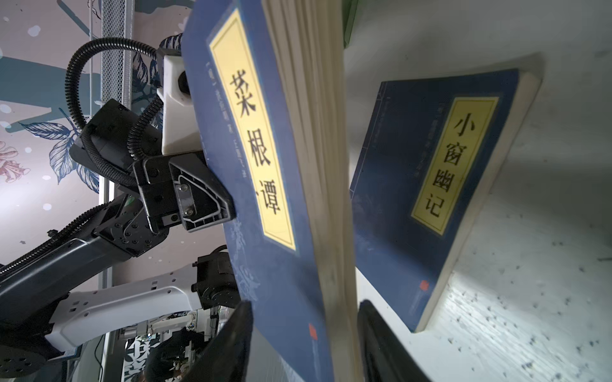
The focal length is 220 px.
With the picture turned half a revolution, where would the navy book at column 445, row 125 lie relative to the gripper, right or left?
Left
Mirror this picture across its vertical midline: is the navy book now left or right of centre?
Left
